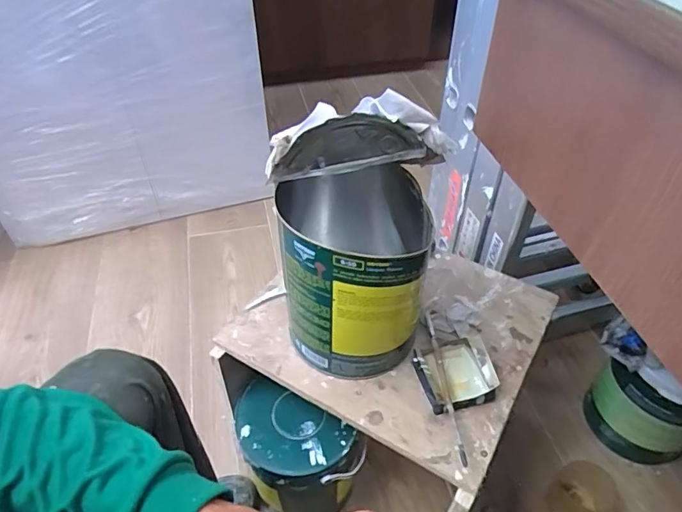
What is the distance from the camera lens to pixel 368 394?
0.566m

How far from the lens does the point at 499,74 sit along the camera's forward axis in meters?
0.412

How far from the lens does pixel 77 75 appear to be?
867 mm

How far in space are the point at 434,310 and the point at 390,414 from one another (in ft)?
0.508

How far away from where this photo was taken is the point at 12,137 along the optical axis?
0.922 metres

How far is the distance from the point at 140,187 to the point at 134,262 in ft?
0.563

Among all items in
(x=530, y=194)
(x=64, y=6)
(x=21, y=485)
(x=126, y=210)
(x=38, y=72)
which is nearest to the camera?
(x=21, y=485)

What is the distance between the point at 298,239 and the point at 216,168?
0.772 meters

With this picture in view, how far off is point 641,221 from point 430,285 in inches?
14.76

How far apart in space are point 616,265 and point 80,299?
3.353 ft

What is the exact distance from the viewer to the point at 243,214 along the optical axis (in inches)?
48.97

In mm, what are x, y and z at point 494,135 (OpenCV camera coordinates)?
(136, -107, 436)

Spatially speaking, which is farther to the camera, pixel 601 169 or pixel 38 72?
pixel 38 72

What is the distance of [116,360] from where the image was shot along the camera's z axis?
420 mm

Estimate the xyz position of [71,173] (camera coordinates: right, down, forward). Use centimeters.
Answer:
(-55.8, -17.0, 101.9)

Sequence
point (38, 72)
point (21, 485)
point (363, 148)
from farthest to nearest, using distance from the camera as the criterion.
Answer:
point (38, 72) > point (363, 148) > point (21, 485)

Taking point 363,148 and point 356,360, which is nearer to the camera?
point 363,148

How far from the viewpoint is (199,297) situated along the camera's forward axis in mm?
1054

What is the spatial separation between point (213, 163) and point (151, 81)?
25.4 cm

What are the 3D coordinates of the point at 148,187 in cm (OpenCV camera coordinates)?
(-43.6, -15.4, 111.2)

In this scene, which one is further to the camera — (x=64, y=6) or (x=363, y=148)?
(x=64, y=6)

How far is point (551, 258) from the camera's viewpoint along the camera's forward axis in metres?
0.864

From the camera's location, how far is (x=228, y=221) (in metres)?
1.225
